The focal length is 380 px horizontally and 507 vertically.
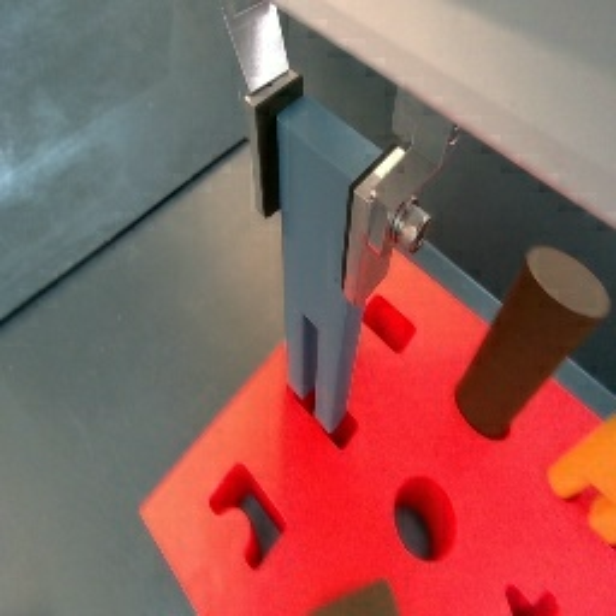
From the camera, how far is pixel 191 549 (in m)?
0.208

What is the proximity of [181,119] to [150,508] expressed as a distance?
1.022 feet

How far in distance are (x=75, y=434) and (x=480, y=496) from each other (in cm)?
29.1

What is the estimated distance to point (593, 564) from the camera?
20.4 centimetres

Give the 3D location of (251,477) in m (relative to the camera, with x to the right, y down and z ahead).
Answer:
(-0.030, 0.078, 0.229)

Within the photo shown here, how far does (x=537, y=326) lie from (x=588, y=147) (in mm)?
129

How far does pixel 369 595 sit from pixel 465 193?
275 mm

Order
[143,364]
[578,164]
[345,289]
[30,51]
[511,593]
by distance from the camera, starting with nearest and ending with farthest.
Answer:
[578,164]
[345,289]
[511,593]
[143,364]
[30,51]

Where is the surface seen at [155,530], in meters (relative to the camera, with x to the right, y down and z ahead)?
(-0.083, 0.096, 0.213)

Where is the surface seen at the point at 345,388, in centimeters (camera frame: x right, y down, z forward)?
(2.4, 3.3, 20.7)

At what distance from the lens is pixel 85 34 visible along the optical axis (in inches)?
14.29

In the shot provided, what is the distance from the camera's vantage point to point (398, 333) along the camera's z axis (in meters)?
0.293

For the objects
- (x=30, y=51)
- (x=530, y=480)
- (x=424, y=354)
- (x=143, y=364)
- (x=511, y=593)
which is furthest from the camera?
(x=30, y=51)

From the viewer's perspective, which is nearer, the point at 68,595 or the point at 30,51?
the point at 68,595

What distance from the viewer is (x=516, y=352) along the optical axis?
18.7 centimetres

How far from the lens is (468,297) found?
0.345 meters

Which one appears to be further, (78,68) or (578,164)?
(78,68)

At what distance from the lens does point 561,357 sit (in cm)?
17.5

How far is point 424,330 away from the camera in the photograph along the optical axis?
0.271 metres

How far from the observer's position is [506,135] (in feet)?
0.224

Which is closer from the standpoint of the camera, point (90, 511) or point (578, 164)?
point (578, 164)

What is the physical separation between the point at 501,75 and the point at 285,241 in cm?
10.9

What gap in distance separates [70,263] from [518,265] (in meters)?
0.411
